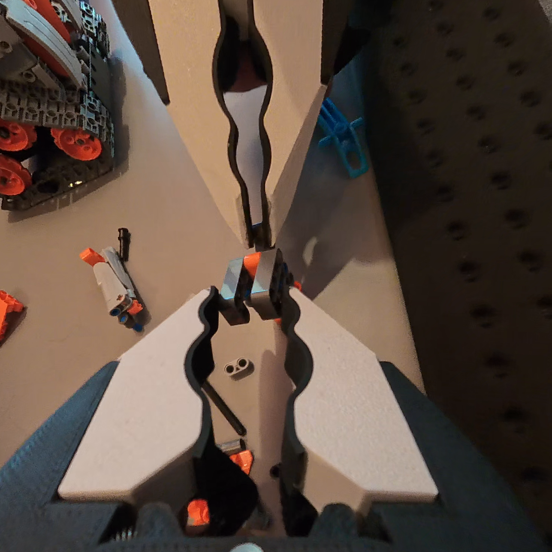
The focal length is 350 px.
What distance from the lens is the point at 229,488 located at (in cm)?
15.8

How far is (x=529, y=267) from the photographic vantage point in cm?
16.0

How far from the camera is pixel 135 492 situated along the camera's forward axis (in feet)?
0.181

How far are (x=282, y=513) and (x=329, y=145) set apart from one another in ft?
0.721

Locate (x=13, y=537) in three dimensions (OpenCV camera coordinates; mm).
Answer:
(-43, 42, 47)

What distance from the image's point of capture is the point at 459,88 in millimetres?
210

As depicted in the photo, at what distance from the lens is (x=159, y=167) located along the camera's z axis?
280mm

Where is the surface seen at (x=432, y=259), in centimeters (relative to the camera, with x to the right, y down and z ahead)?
(7.3, -0.5, 17.3)

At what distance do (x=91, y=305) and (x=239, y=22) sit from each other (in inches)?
7.49

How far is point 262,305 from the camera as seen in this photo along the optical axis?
13.8 centimetres

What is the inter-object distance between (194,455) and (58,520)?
0.025 meters

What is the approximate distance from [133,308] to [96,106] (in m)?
0.170

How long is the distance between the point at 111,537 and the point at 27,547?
0.012 metres

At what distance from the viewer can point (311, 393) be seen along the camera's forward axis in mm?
81

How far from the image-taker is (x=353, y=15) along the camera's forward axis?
10.14 inches

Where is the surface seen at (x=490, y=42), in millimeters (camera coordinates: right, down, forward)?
(112, -121, 217)

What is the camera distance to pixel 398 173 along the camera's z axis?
0.201 m
